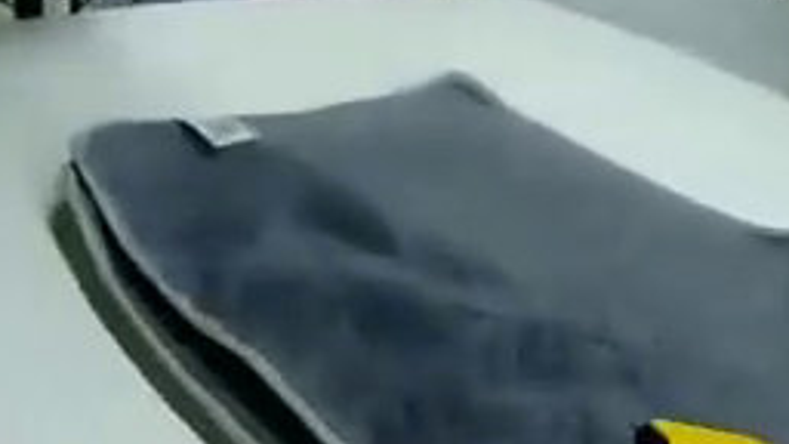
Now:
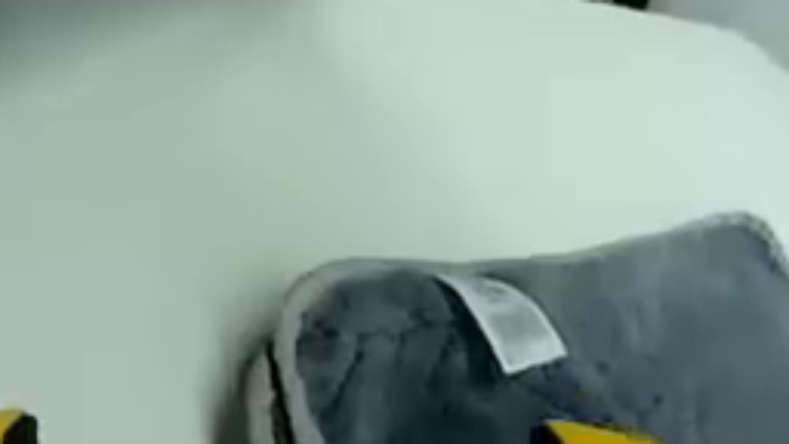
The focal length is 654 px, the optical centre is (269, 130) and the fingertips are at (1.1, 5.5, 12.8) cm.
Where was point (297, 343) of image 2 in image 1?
[86, 153]
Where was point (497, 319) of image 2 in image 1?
[212, 127]
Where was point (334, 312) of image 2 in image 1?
[103, 139]
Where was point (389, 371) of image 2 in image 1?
[145, 158]
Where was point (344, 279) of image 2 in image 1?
[107, 127]
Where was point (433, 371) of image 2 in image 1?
[175, 155]
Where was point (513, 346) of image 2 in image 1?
[221, 136]
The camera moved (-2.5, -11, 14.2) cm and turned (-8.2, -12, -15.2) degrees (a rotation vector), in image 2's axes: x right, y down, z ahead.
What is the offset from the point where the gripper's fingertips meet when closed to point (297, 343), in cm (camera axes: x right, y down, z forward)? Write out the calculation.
Same point in image 1: (86, 153)
Lens distortion: small
With the camera's turn undone = (86, 153) rotated by (8.2, 12, 15.2) degrees = (238, 31)
Shift in y = 31 - 343 = -312 px
Pixels from centre = 31 - 130 = -99 px
Depth = (focal length * move down - pixels from centre * move ahead) / shift = (654 * (-11) - (-99) * 14.2) / (-312) = (-7194 - (-1405.8)) / (-312) = -5788.2 / (-312) = 18.6 cm
Right of the camera: about 0.8 cm
Down from the camera: about 6.3 cm
From the fingertips = (right, down, depth) - fingertips = (0.8, 6.3, 18.6) - (1.1, 5.5, 12.8) = (-0.3, 0.8, 5.8) cm
Between the fingers? no
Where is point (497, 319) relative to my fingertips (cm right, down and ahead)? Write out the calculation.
Same point in image 1: (212, 127)
Lens distortion: significant, but it mostly cancels in the depth
With the camera's turn undone = (212, 127) rotated by (8.2, 12, 15.2) degrees = (364, 36)
Shift in y = 36 - 319 = -283 px
Pixels from centre = 36 - 130 = -94 px
Depth = (focal length * move down - pixels from centre * move ahead) / shift = (654 * (-11) - (-94) * 14.2) / (-283) = (-7194 - (-1334.8)) / (-283) = -5859.2 / (-283) = 20.7 cm
Right of the camera: about 7.8 cm
Down from the camera: about 6.4 cm
From the fingertips = (right, down, depth) - fingertips = (7.8, 6.4, 20.7) - (1.1, 5.5, 12.8) = (6.7, 0.9, 7.9) cm
Between the fingers? no
